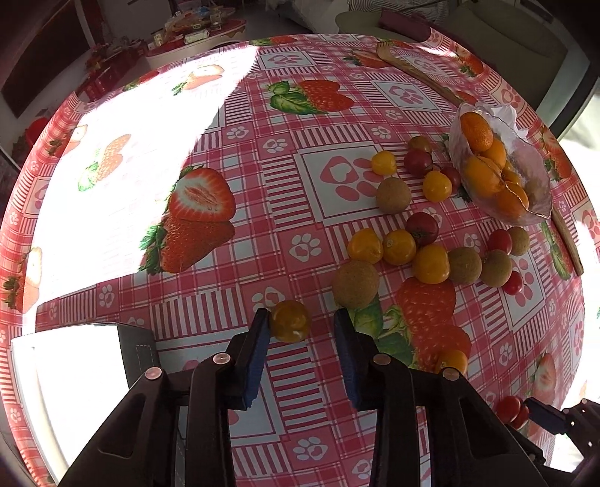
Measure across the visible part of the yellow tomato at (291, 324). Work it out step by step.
Physical size ≈ 2.3 cm
Edges: (291, 299), (291, 343)
Size in pixels = 343 - 299 = 44 px
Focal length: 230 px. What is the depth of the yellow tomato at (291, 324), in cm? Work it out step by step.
Depth = focal length · physical size / size in pixels = 230 · 2.3 / 44 = 12.0 cm
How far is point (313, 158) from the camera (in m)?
0.167
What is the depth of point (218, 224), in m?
0.147
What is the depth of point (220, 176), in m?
0.161
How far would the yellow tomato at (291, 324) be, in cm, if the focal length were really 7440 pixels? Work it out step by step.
Depth = focal length · physical size / size in pixels = 7440 · 2.3 / 44 = 388.9 cm
